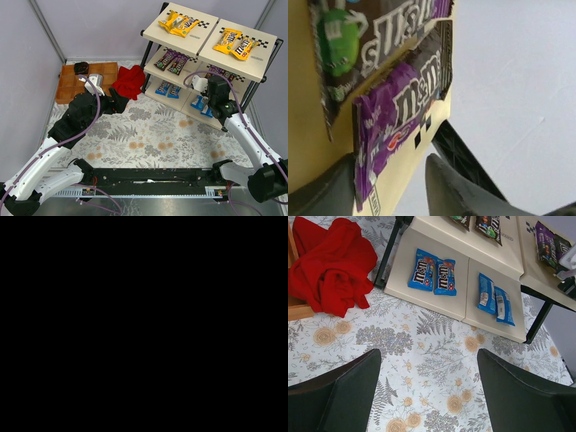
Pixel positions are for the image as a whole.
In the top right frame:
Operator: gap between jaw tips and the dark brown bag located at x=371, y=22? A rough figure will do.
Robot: 7 cm from the fingertips.
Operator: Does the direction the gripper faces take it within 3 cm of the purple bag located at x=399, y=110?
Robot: Yes
